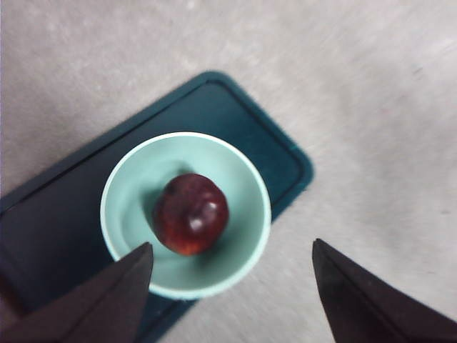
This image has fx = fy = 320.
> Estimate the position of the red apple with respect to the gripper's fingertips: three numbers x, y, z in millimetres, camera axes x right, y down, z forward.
(-32, -3, 113)
